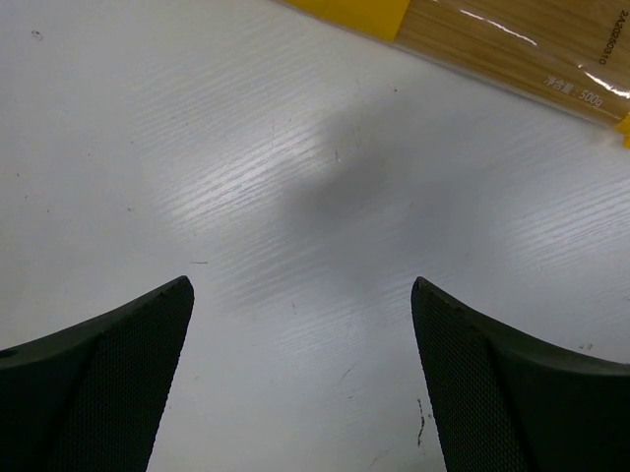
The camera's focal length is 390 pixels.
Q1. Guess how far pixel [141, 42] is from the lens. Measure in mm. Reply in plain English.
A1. Relative to the camera, pixel [141, 42] sits at a depth of 228 millimetres.

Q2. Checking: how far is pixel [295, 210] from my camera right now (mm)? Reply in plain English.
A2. The distance from the camera to pixel [295, 210] is 247 millimetres.

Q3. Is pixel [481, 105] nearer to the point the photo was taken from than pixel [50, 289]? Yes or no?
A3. yes

